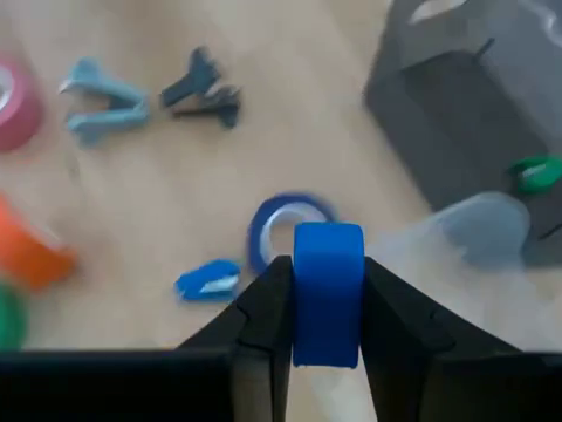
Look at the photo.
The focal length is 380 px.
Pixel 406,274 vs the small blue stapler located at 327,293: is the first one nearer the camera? no
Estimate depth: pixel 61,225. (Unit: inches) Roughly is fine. 10 in
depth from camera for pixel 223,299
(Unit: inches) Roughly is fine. 10 in
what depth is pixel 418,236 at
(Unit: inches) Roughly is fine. 11 in
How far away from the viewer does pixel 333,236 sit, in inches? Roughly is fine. 4 in
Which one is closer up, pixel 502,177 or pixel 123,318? pixel 123,318
